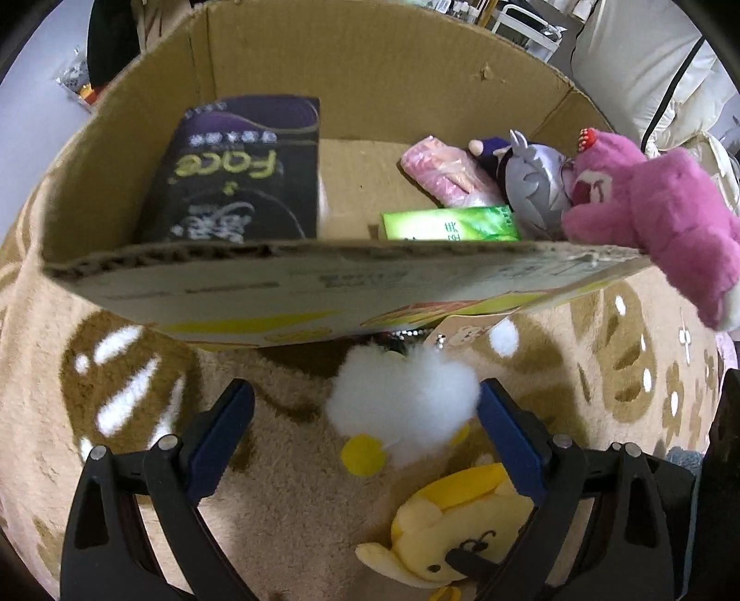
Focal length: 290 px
The estimated depth of the spot at x=332, y=136 from the camera is 175 millimeters.
The segment joining the spot at x=601, y=359 and the spot at x=349, y=169 has a length of 257 millimeters.
Measured from the camera, the spot at x=229, y=493 is 107 millimeters away.
A straight line from the spot at x=332, y=136 to the spot at x=519, y=304 would be 161 millimeters long.
